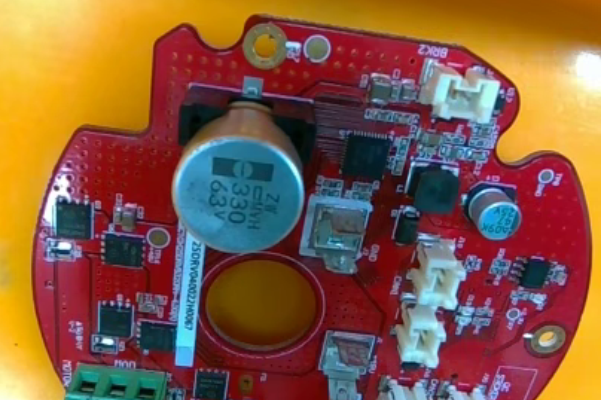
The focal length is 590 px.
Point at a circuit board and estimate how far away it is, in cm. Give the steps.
Pixel: (436, 292)
Edges: (35, 237), (589, 265)
Size in pixels = sqrt((589 - 35)^2 + (265 - 237)^2) = 555 px
Physical size: about 9.1 cm
Distance from the camera = focal length * physical size / size in pixels = 590 * 9.1 / 555 = 9.7 cm
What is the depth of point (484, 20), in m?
0.10
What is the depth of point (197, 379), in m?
0.10
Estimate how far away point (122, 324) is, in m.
0.09
